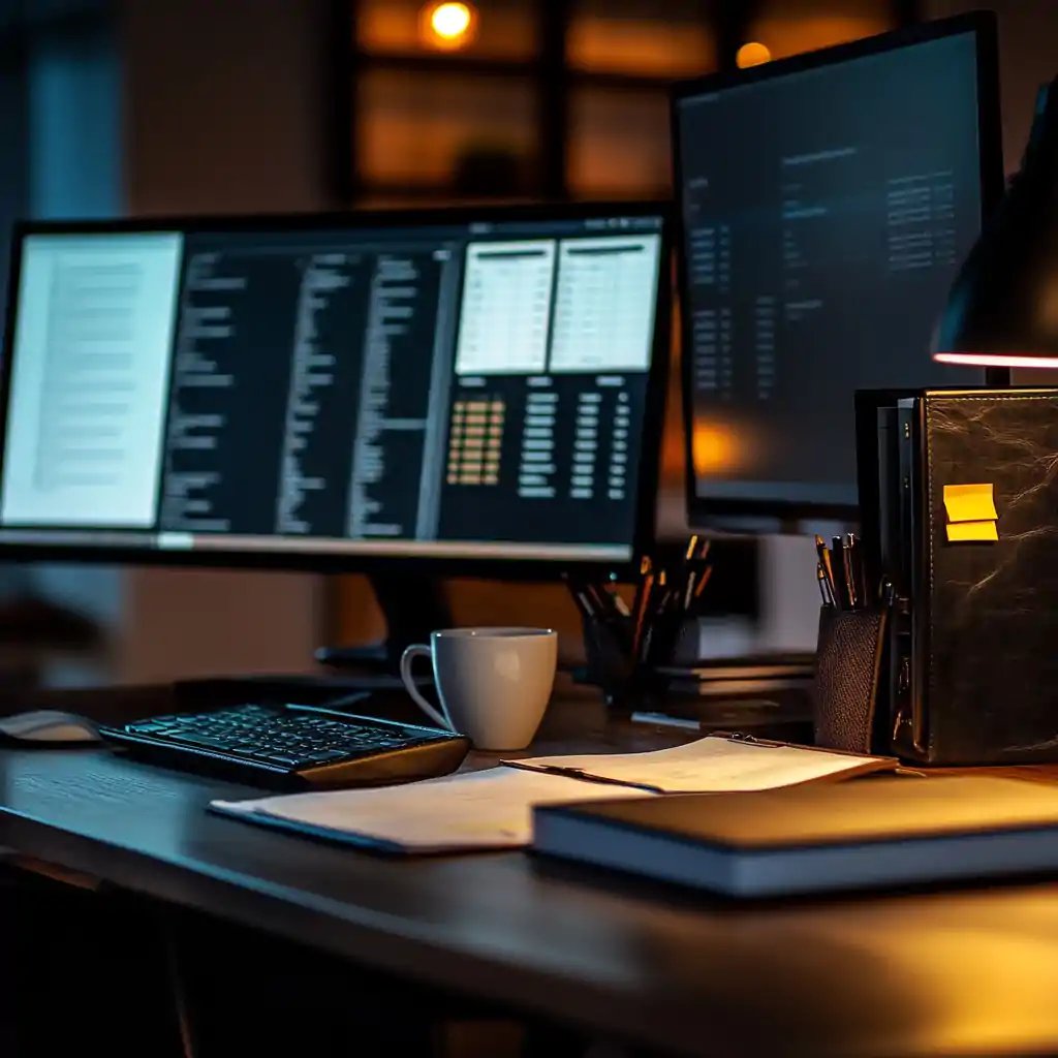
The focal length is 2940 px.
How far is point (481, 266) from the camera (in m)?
2.48
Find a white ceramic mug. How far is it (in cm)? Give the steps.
Pixel: (487, 681)
Endpoints: (400, 673), (553, 686)
Span in pixels = √((553 − 400)² + (686 − 673)²) = 154 px
Actual span ≈ 10.9 cm
Depth = focal length × actual span ÷ span in pixels = 2940 × 10.9 ÷ 154 = 208.1 cm
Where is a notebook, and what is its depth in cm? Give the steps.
Pixel: (537, 783)
Endpoints: (215, 809), (892, 761)
Span in pixels = √((892 − 215)² + (809 − 761)²) = 679 px
Actual span ≈ 41.4 cm
Depth = focal length × actual span ÷ span in pixels = 2940 × 41.4 ÷ 679 = 179.3 cm
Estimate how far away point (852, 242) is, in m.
2.31
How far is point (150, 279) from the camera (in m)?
2.64
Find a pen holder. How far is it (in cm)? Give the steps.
Pixel: (850, 680)
Endpoints: (850, 610), (850, 751)
Span in pixels = 751 − 610 = 141 px
Actual span ≈ 9.7 cm
Depth = focal length × actual span ÷ span in pixels = 2940 × 9.7 ÷ 141 = 202.3 cm
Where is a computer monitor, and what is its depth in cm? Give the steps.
Pixel: (821, 255)
Endpoints: (733, 526), (901, 31)
Span in pixels = √((901 − 733)² + (526 − 31)²) = 523 px
Actual span ≈ 41.9 cm
Depth = focal length × actual span ÷ span in pixels = 2940 × 41.9 ÷ 523 = 235.5 cm
